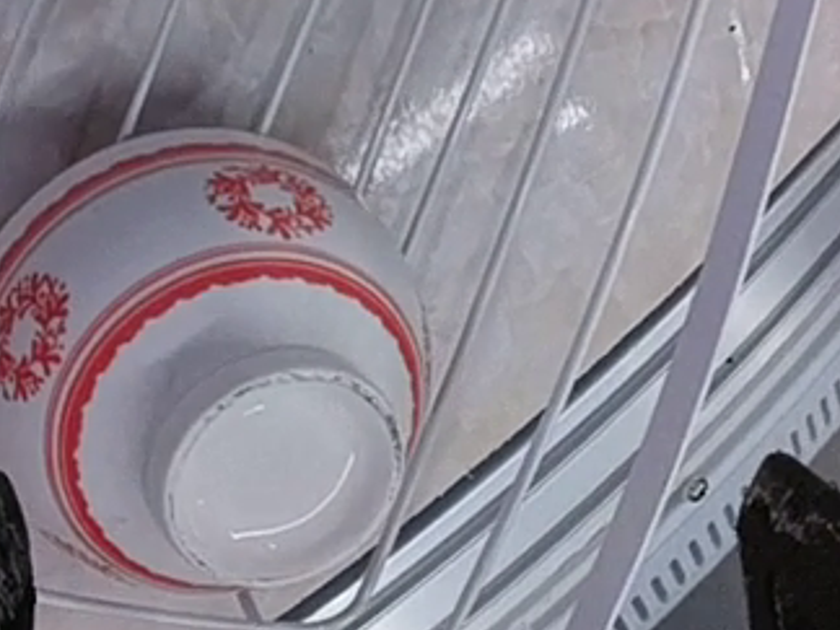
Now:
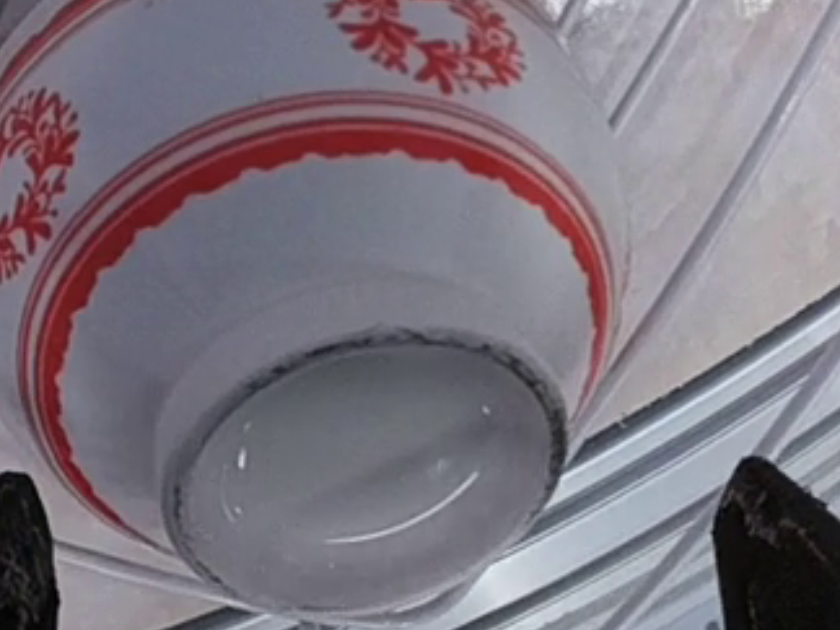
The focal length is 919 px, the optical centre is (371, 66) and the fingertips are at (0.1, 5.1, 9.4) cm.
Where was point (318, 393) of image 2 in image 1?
[242, 425]
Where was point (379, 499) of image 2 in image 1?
[292, 496]
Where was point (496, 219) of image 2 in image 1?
[330, 308]
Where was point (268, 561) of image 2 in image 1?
[231, 549]
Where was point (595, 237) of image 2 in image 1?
[396, 315]
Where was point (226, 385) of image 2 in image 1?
[186, 431]
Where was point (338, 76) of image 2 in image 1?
[221, 237]
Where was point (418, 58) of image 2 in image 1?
[266, 220]
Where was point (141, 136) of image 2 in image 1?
[109, 290]
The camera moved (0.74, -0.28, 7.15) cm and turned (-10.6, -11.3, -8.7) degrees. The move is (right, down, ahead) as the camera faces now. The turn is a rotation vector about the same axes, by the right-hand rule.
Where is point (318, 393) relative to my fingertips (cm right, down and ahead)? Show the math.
In image 1: (242, 425)
Lens distortion: too large to triangulate
Estimated depth ≈ 9.2 cm
Right of the camera = (x - centre x) · depth / focal length = (318 - 371) · 9.2 / 919 = -0.5 cm
Down from the camera = (y - centre y) · depth / focal length = (393 - 66) · 9.2 / 919 = 3.3 cm
Offset = (right, down, depth) - fingertips = (-0.5, 3.3, 9.2) - (0.1, 5.1, 9.4) = (-0.6, -1.8, -0.2) cm
Would closing now pinch that exact spot? maybe
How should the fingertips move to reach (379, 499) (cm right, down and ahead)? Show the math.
In image 1: (292, 496)
Lens distortion: large, but it mostly cancels out here
Corrected for the turn = (292, 496) rotated by (10.6, 11.3, 8.7) degrees = (425, 300)
Disparity in y = 300 - 499 = -199 px
Pixels from centre = 300 - 66 = 234 px
Depth = (focal length · move down - pixels from centre · move ahead) / disparity = (919 · (-0.28) - 234 · 7.15) / (-199) = (-257.32 - 1673.1) / (-199) = -1930.42 / (-199) = 9.7 cm
Right of the camera ≈ 0.1 cm
Down from the camera ≈ 4.9 cm
Offset = (right, down, depth) - fingertips = (0.1, 4.9, 9.7) - (0.1, 5.1, 9.4) = (0.0, -0.2, 0.3) cm
Would closing now pinch that exact spot? yes
